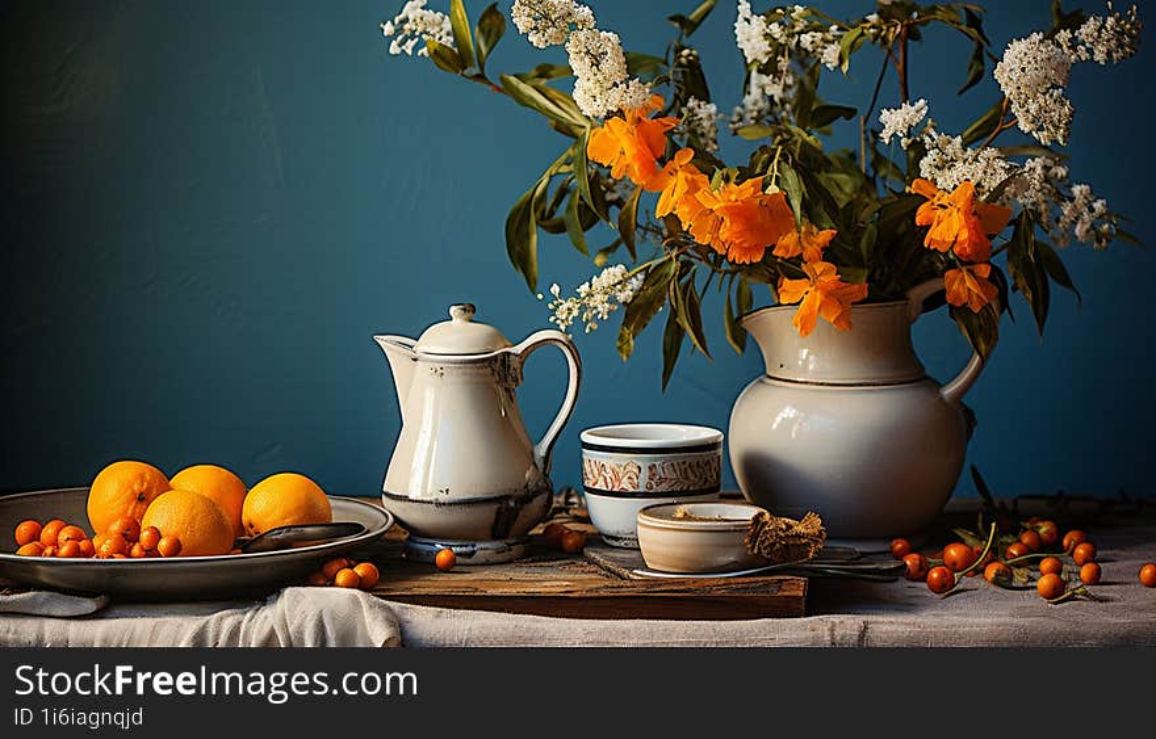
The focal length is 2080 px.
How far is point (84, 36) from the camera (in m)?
2.31
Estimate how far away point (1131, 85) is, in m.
2.22
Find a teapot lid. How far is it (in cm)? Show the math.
Position in the image: (461, 335)
Opposite edges: (418, 337), (501, 334)
Size in the image = √((501 - 418)² + (337 - 334)²) = 83 px
Physical size ≈ 7.4 cm
Distance from the camera = focal length · physical size / size in the image = 2080 · 7.4 / 83 = 185.4 cm
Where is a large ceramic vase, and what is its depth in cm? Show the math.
Position in the image: (850, 424)
Opposite edges: (750, 314), (934, 516)
Size in the image = √((934 - 750)² + (516 - 314)²) = 273 px
Physical size ≈ 24.7 cm
Distance from the camera = focal length · physical size / size in the image = 2080 · 24.7 / 273 = 188.2 cm
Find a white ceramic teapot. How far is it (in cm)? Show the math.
Position in the image: (468, 440)
Opposite edges: (468, 303), (468, 561)
Size in the image = 561 - 303 = 258 px
Physical size ≈ 22.6 cm
Distance from the camera = focal length · physical size / size in the image = 2080 · 22.6 / 258 = 182.2 cm
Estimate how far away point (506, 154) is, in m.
2.32
